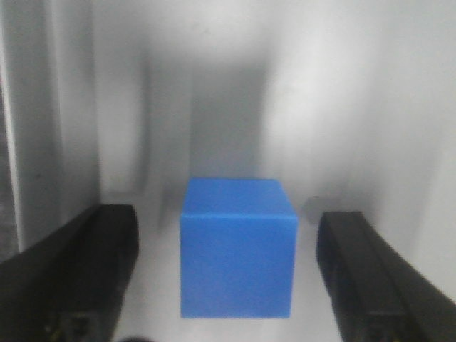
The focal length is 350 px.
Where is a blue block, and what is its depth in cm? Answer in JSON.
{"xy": [239, 222], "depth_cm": 9.8}
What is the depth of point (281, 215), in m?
0.099
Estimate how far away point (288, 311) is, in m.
0.103
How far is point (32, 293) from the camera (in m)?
0.070
